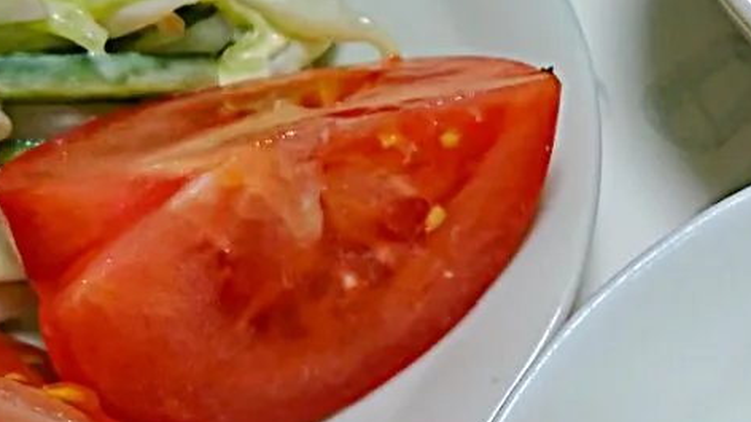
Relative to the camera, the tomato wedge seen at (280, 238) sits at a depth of 0.29 meters.
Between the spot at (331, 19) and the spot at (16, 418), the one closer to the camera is the spot at (16, 418).
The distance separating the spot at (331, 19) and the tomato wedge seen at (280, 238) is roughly 0.04 meters.
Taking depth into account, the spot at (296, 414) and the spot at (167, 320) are 0.02 meters apart.
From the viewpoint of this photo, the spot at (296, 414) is 0.29 meters away.
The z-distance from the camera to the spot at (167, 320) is 0.28 meters.
